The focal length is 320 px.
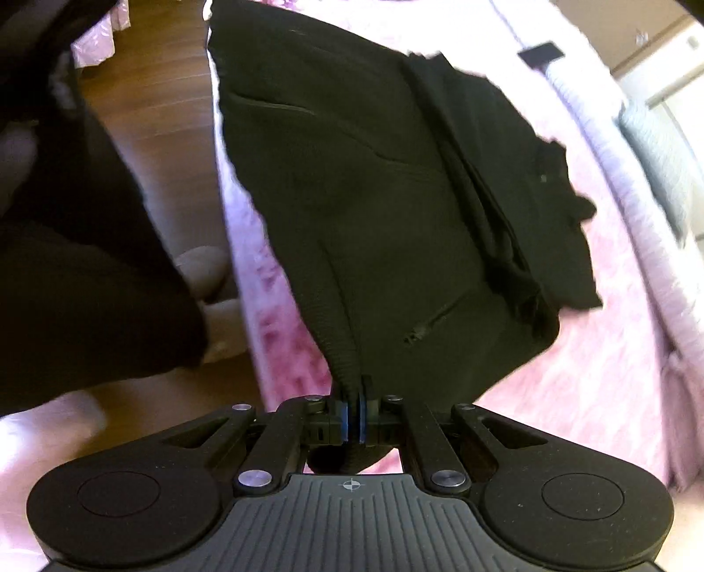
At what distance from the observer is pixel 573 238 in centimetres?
43.8

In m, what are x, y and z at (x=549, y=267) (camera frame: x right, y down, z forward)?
(0.286, -0.049, 0.388)

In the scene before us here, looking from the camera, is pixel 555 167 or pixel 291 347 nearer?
pixel 291 347

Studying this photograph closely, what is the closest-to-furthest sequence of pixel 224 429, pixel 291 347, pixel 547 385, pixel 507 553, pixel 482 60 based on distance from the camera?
pixel 507 553 < pixel 224 429 < pixel 291 347 < pixel 547 385 < pixel 482 60

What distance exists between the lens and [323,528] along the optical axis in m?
0.044

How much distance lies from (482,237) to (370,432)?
29.1cm

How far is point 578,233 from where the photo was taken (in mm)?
448

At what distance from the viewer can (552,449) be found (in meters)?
0.060

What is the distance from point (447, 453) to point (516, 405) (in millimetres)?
336

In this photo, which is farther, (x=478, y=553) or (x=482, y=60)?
(x=482, y=60)

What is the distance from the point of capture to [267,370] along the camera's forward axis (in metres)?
0.246

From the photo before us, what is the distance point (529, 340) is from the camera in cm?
35.0

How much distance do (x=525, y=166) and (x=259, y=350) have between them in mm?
462

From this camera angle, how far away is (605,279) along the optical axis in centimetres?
47.5

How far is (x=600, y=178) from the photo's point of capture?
0.583 m

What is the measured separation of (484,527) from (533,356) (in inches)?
14.70

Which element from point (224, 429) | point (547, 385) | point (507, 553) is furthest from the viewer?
point (547, 385)

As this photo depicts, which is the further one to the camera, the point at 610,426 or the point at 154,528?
the point at 610,426

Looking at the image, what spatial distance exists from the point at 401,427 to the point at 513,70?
0.921 metres

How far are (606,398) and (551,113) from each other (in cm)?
66.6

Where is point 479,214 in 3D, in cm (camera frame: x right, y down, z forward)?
(14.3, -9.3, 31.7)

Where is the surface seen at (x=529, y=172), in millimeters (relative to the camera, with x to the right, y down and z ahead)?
(290, -204, 422)

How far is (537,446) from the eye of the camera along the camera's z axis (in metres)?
0.063
